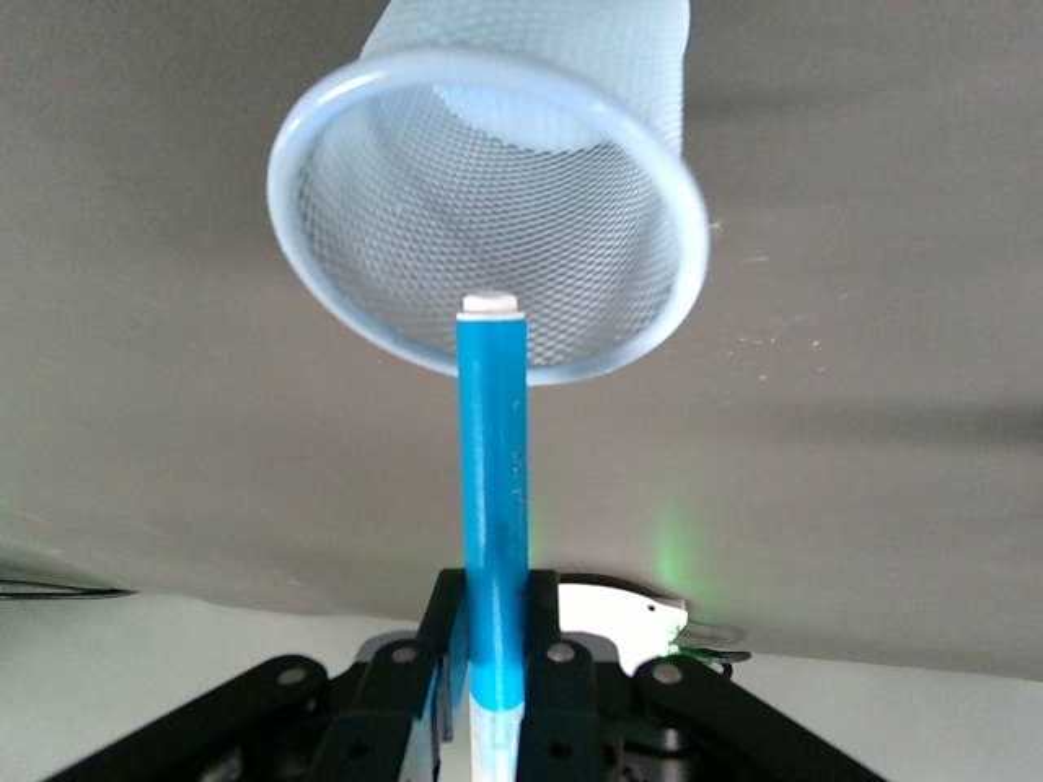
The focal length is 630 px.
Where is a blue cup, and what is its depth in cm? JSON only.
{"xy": [489, 228], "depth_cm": 18.6}
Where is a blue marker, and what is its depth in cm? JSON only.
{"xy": [492, 491], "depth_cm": 13.5}
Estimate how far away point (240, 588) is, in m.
0.858
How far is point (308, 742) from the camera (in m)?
0.106
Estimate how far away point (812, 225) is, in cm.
23.1
